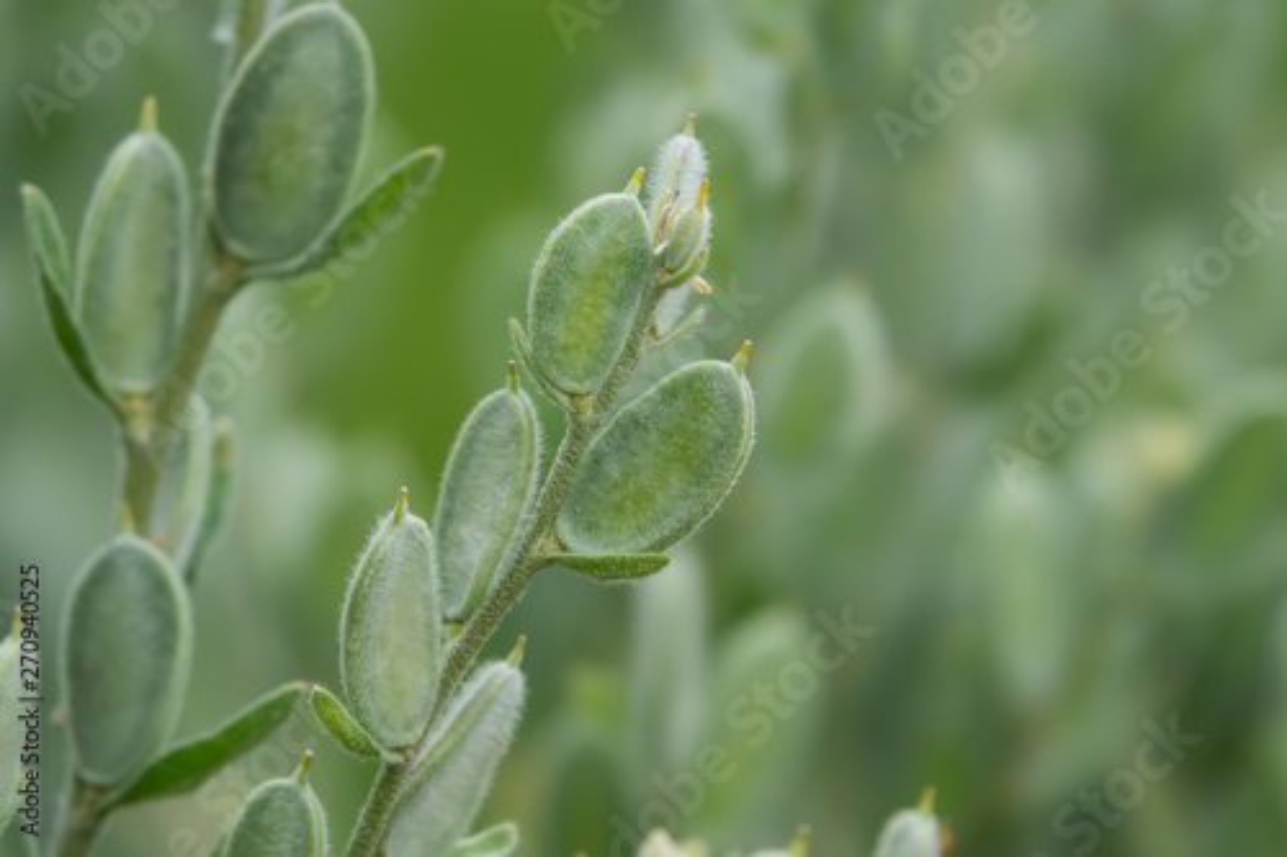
Input: From the camera's point of view, is the hairy stem at (505, 577) more than 4.4 in away?
A) Yes
B) No
Output: A)
Input: From the camera's point of view, is the fuzzy seed pod at (135, 261) more than 10 in away?
A) No
B) Yes
Output: A)
Input: From the camera's point of view, is the spot at (341, 55) more than 11 in away?
A) Yes
B) No
Output: B)
Input: From the camera's point of view, is the spot at (271, 132) more than 3 in away?
A) Yes
B) No
Output: A)
Input: From the camera's point of view, is the spot at (745, 202) more than 20 in away?
A) Yes
B) No
Output: B)
Input: From the camera's point of view, is the spot at (683, 238) more than 3 in away?
A) Yes
B) No
Output: A)
